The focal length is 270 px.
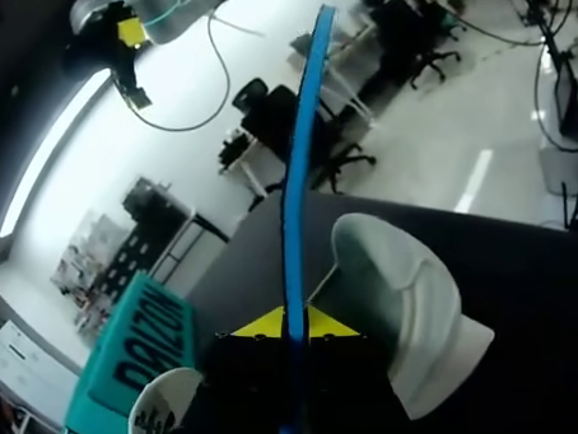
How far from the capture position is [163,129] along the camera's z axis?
2.509m

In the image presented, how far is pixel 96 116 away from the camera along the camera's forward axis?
2.341 m

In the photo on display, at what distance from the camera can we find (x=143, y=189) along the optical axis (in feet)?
7.442

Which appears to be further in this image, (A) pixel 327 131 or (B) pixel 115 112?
(B) pixel 115 112

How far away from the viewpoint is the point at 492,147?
1131 mm

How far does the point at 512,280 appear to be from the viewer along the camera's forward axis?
0.448ft

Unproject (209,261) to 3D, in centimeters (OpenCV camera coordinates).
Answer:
(-91.8, 51.7, 298.6)

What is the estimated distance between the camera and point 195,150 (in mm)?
2719

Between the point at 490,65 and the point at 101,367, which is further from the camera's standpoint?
the point at 490,65

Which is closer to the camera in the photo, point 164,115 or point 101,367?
point 101,367

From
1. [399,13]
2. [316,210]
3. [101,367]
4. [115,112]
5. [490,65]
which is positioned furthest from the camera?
[115,112]

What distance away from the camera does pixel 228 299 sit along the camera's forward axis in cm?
47.7

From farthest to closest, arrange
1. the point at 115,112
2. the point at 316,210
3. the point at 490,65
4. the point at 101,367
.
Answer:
the point at 115,112, the point at 490,65, the point at 316,210, the point at 101,367

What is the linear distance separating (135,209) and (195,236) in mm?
807

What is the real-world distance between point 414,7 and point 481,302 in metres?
3.318

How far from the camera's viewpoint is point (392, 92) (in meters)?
2.699

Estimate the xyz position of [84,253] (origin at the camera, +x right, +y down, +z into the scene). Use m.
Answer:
(-2.397, 0.456, 2.468)

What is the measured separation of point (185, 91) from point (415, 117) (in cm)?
238.0

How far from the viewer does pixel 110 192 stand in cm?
249.9

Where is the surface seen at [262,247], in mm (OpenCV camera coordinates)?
(-51, 60, 522)

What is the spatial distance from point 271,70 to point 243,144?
112.7 cm

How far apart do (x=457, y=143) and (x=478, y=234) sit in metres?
1.573

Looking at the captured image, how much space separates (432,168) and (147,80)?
296.1 centimetres
